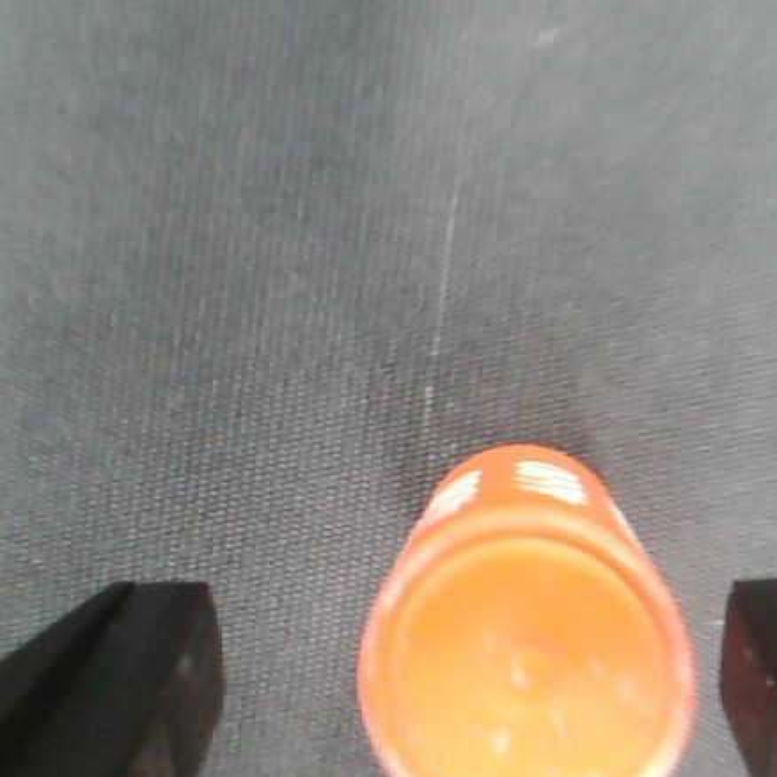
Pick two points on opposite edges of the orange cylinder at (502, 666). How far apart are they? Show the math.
Physical size ≈ 4.6 cm
Opposite edges: (373, 747), (657, 571)
Size in pixels = √((657 − 373)² + (747 − 571)²) = 334 px
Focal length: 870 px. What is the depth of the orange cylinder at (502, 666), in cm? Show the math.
Depth = focal length × physical size ÷ size in pixels = 870 × 4.6 ÷ 334 = 12.0 cm
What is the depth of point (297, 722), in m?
0.198
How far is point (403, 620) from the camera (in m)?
0.119
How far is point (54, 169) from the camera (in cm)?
19.7
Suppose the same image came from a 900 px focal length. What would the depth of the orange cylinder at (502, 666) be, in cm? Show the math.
Depth = focal length × physical size ÷ size in pixels = 900 × 4.6 ÷ 334 = 12.4 cm
